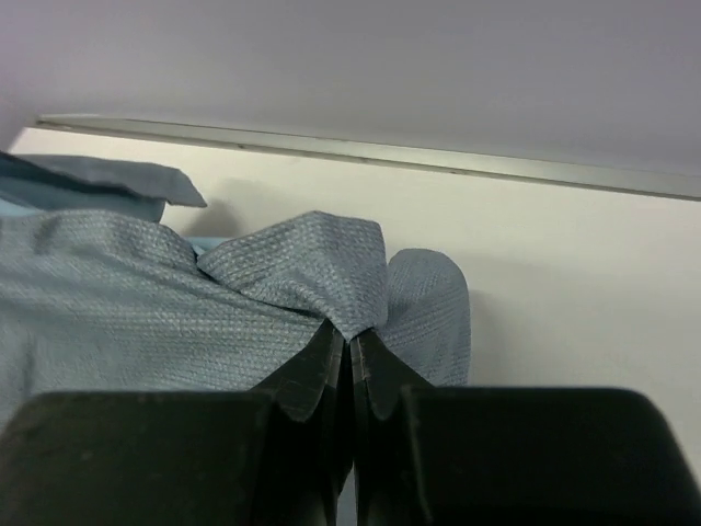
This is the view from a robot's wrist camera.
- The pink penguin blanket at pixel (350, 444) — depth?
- I don't see any pink penguin blanket in this image.
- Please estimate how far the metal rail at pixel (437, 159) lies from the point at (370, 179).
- 7.3 cm
